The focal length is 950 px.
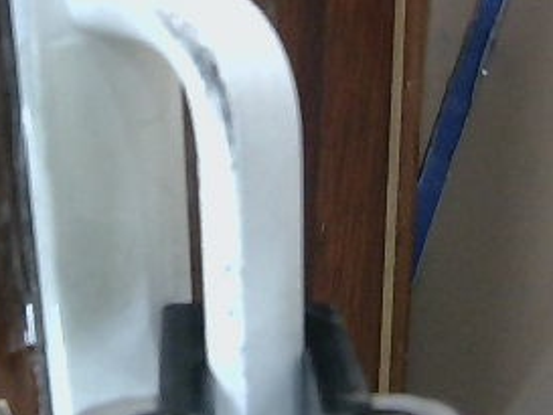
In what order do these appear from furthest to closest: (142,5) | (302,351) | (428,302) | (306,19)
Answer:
(428,302), (306,19), (302,351), (142,5)

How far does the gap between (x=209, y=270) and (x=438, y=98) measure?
178 mm

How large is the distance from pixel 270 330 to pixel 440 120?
17.6cm

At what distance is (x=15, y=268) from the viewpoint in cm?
13.9

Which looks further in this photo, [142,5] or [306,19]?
[306,19]

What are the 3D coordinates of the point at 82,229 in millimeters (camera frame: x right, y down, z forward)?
(-29, 3, 142)

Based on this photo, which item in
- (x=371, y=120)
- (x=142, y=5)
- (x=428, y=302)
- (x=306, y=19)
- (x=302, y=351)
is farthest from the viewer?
(x=428, y=302)

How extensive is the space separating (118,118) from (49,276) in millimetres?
26

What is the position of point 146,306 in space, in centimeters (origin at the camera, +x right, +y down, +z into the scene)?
(-2.1, 1.6, 15.3)

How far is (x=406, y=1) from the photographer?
275mm

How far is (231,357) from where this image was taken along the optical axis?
0.430ft

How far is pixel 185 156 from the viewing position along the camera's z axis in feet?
0.491

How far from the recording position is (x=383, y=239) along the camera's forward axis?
30.2 centimetres

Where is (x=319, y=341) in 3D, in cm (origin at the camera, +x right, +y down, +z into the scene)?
(0.6, 1.9, 14.3)

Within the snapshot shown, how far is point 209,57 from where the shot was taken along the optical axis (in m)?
0.119

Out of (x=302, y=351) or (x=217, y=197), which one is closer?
(x=217, y=197)

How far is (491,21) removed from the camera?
274 millimetres

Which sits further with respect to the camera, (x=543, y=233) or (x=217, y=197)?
(x=543, y=233)

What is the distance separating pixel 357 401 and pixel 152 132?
0.050 metres

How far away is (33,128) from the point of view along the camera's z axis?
13.2 centimetres

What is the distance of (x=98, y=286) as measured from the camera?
14.6 cm

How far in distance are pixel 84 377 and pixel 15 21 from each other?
0.189ft
